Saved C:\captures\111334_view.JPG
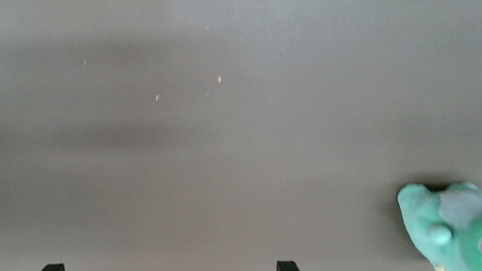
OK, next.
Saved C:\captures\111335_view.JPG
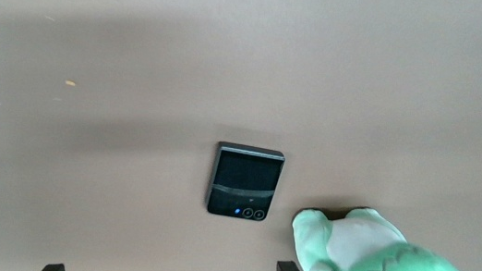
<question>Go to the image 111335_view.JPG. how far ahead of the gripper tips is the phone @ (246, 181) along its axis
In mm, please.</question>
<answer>Roughly 228 mm</answer>
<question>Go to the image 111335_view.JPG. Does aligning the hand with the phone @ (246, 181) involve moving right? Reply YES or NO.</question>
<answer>YES</answer>
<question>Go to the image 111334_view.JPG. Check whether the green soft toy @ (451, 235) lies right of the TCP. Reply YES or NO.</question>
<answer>YES</answer>
